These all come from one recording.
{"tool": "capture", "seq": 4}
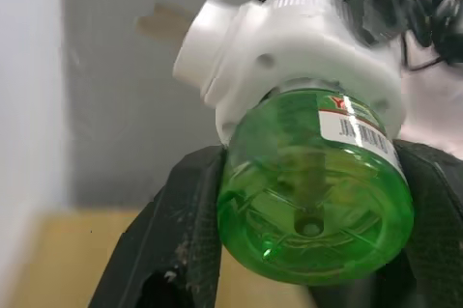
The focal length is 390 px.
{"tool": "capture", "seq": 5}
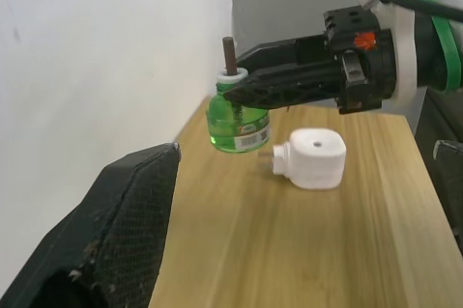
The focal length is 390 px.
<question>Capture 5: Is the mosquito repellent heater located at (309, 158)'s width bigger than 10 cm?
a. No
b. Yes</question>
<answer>a</answer>
